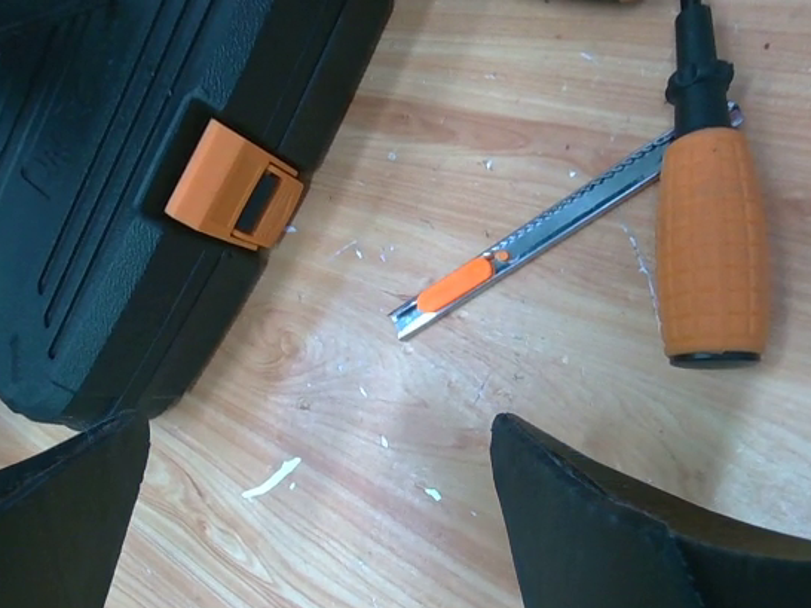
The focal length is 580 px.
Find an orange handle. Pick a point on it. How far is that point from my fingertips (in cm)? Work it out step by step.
Where the fingertips would meet: at (316, 429), depth ≈ 14.9 cm
Orange handle: at (713, 271), depth ≈ 14.8 cm
Ahead = object depth - fingertip depth = 14.8 - 14.9 = -0.1 cm
Right of the fingertips ≈ 10.3 cm
Down from the fingertips ≈ -4.1 cm
Total distance = sqrt(ahead^2 + right^2 + down^2) = sqrt((-0.1)^2 + 10.3^2 + (-4.1)^2) = 11.1 cm
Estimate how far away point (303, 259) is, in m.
0.243
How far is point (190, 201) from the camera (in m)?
0.200
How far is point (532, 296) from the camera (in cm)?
19.5
